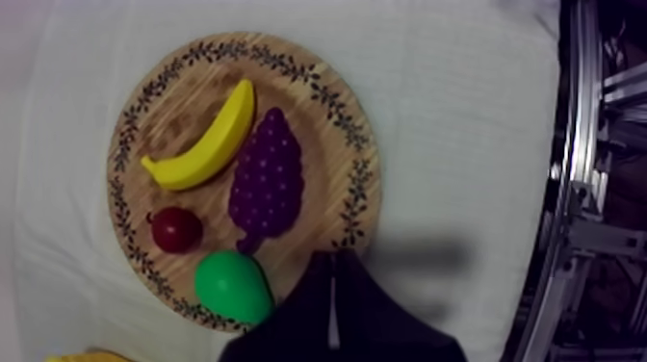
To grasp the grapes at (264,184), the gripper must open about 6.7 centimeters.
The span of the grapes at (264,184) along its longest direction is 14.7 centimeters.
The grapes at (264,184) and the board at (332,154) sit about 7.6 centimeters from each other.
